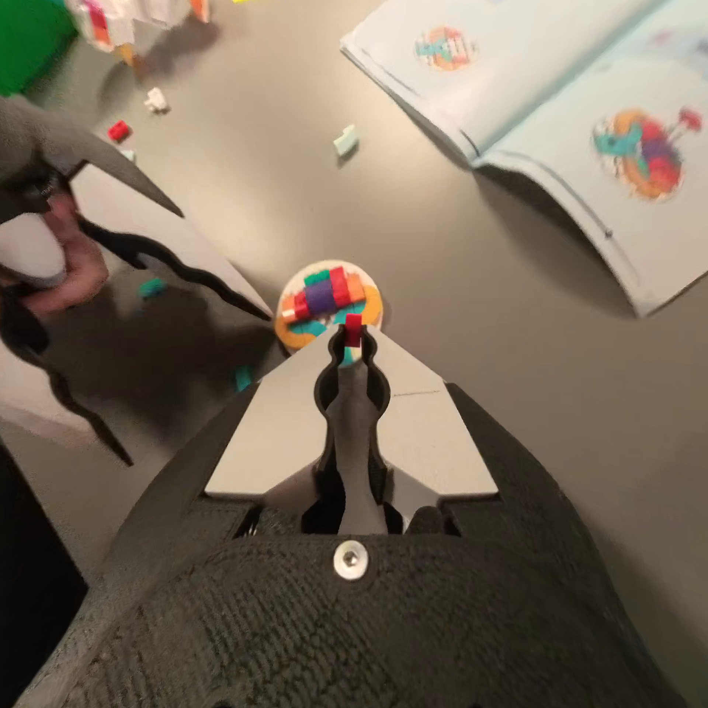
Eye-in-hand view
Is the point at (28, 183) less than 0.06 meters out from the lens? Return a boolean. False
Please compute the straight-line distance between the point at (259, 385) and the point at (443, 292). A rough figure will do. About 0.11 meters.
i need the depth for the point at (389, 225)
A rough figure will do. About 0.17 meters.
